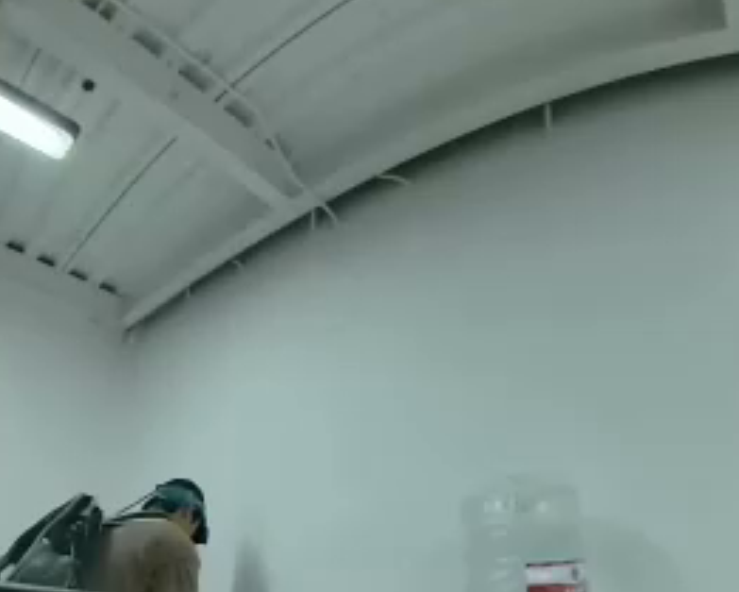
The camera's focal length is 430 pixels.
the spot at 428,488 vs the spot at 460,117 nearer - The spot at 428,488.
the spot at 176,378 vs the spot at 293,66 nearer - The spot at 293,66.
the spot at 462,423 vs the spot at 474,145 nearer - The spot at 462,423.
